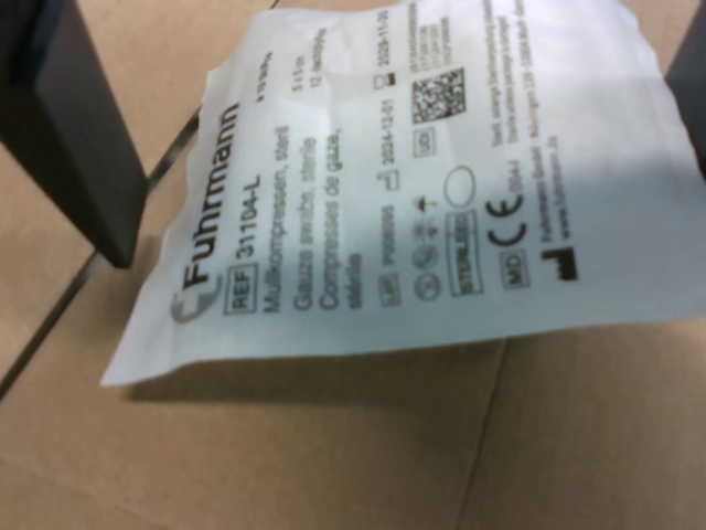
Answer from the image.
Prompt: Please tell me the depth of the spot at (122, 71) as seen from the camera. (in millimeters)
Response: 156 mm.

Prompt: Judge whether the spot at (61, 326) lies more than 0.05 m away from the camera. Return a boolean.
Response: True

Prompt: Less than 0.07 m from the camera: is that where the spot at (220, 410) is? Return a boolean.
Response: False

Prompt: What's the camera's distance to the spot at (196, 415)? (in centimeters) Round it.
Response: 11 cm.

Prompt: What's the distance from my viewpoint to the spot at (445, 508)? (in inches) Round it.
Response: 4 in.

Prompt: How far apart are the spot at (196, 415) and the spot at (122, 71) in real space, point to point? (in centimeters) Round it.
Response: 9 cm.

